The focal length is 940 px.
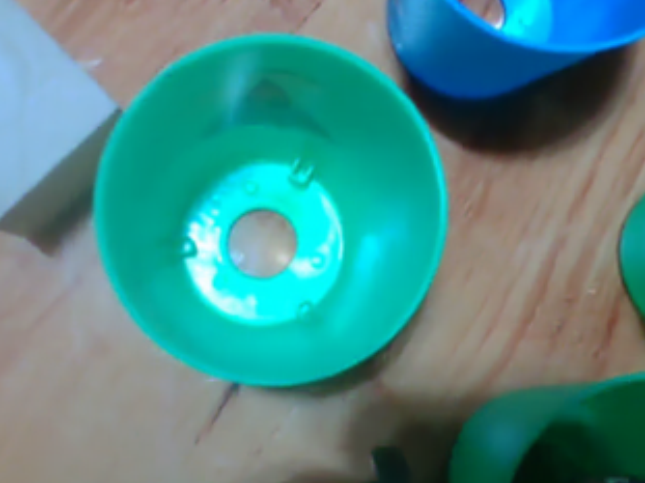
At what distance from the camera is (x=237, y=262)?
0.956ft

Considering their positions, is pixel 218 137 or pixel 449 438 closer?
pixel 218 137

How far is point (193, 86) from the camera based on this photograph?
0.214m

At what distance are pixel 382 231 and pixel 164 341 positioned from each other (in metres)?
0.081

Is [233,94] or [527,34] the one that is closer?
[233,94]

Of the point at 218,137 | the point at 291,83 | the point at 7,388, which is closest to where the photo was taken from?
the point at 291,83

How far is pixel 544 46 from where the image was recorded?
8.09 inches

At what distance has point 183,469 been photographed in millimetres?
288

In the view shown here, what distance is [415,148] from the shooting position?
0.213 meters

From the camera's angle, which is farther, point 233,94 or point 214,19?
point 214,19

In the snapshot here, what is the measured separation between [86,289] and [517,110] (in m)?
0.148

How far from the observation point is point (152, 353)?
290 mm

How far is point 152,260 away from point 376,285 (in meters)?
0.061

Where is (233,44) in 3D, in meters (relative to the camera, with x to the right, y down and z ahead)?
(-0.019, -0.042, 0.202)

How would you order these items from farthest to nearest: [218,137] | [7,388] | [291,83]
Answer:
[7,388] → [218,137] → [291,83]

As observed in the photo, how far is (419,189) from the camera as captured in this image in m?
0.219

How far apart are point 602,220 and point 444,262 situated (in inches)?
2.08

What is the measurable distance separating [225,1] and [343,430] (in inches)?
5.54

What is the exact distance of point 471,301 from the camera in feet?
0.976

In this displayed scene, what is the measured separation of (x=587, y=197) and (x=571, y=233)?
13 millimetres

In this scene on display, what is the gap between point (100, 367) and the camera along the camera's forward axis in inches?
11.34

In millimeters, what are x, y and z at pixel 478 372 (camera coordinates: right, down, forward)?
(49, 41, 296)

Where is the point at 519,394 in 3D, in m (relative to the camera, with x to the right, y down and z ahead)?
(0.058, 0.045, 0.278)
